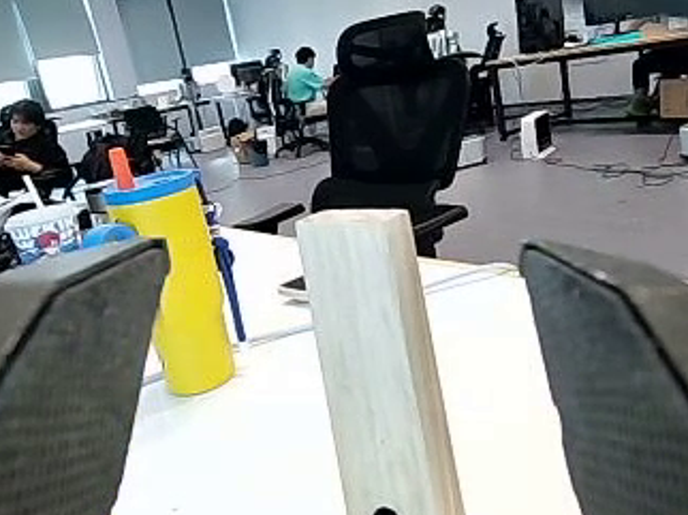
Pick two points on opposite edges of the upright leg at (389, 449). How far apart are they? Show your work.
Physical size ≈ 3.7 cm
Opposite edges: (338, 459), (449, 438)
Apparent size = √((449 − 338)² + (459 − 438)²) = 113 px
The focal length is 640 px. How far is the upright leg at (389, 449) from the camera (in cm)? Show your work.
Distance = focal length × physical size / apparent size = 640 × 3.7 / 113 = 21.0 cm
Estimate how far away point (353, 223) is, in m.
0.197
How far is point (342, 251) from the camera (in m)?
0.200
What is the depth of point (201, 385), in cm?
61.6
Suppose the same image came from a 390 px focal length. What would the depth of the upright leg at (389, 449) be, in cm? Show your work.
Distance = focal length × physical size / apparent size = 390 × 3.7 / 113 = 12.8 cm
